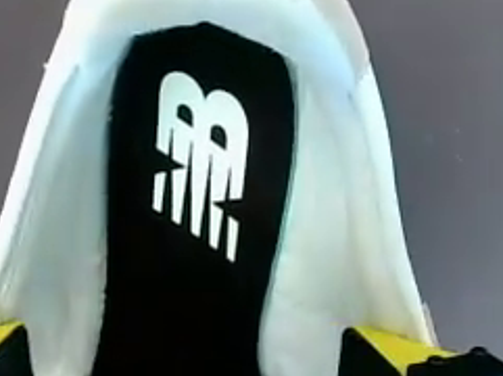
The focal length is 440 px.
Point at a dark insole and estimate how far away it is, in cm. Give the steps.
Pixel: (195, 262)
Edge pixels: (107, 267), (269, 272)
Size in the image = sqrt((269 - 107)^2 + (272 - 267)^2) = 162 px
Real size ≈ 5.3 cm
Distance = focal length * real size / size in the image = 440 * 5.3 / 162 = 14.4 cm
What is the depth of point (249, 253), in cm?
14.0
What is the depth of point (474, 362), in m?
0.07
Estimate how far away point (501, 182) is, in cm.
17.0
